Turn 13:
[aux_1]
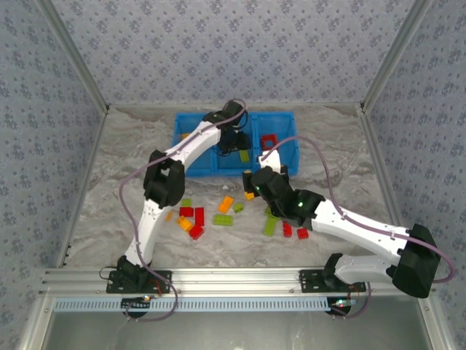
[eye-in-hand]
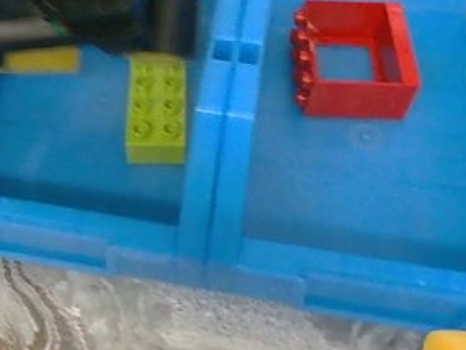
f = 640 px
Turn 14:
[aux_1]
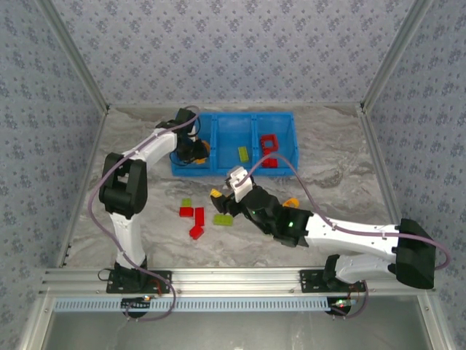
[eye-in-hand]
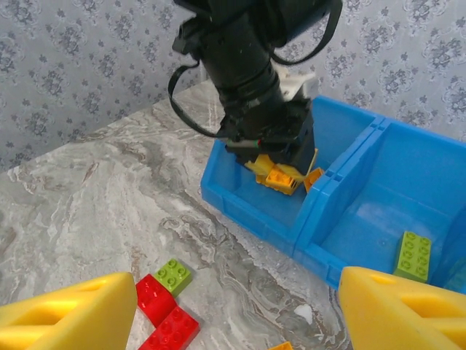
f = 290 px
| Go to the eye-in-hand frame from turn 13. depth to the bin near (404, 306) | 281 millimeters |
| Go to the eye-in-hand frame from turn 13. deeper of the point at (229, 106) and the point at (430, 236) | The point at (430, 236) |
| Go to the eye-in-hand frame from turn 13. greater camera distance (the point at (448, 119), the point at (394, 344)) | The point at (448, 119) |
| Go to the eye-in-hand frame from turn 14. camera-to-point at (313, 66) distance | 635 millimeters |
